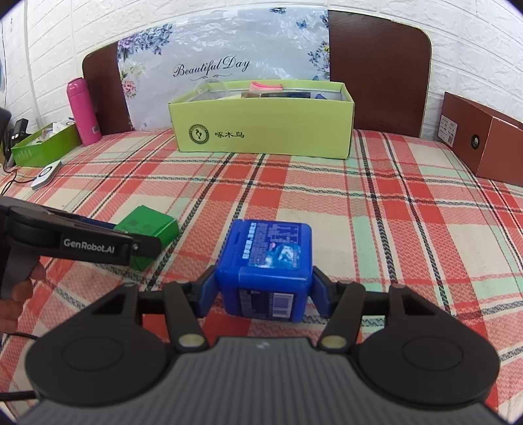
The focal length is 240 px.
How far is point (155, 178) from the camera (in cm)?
33.0
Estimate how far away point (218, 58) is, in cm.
41.0
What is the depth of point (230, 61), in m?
0.412
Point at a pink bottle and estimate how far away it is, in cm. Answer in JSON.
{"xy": [80, 102], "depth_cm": 45.1}
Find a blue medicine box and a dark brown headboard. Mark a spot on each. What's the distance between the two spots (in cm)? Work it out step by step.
Blue medicine box: pixel (264, 267), depth ≈ 12.1 cm
Dark brown headboard: pixel (380, 58), depth ≈ 35.0 cm
Gap in the image plane ≈ 38.7 cm
Depth gap = 35.0 − 12.1 = 22.9 cm
Straight-line distance = √(gap in the image plane² + depth gap²) = √(38.7² + 22.9²) = 45.0 cm
